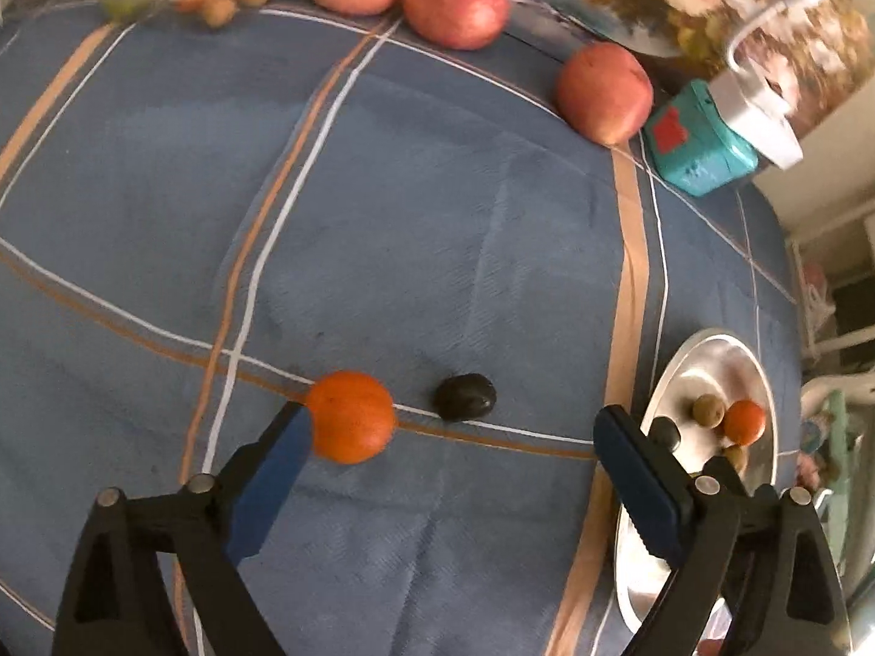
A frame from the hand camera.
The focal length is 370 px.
The estimated length of the dark fruit located at x=466, y=397 is 2.7 cm.
A gripper closing on the dark fruit located at x=466, y=397 needs an opening of about 1.9 cm.
Measured from the camera, the tangerine located at x=354, y=419 is 12.1 cm away.
